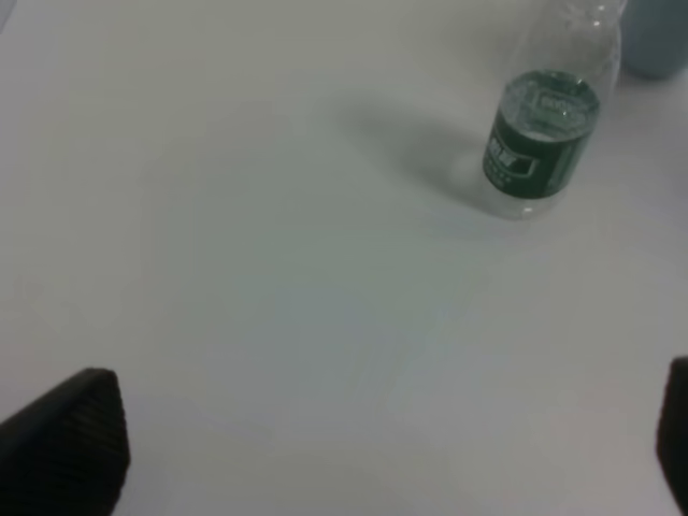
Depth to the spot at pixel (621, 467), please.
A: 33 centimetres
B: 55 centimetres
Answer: A: 33 centimetres
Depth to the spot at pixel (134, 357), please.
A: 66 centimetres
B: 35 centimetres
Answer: B: 35 centimetres
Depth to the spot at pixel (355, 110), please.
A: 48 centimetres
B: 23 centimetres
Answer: A: 48 centimetres
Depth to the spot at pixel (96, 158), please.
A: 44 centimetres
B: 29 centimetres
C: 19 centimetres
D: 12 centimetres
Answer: A: 44 centimetres
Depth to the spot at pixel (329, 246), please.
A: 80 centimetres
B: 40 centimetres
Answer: B: 40 centimetres
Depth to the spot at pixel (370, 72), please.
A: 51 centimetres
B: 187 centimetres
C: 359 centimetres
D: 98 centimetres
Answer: A: 51 centimetres
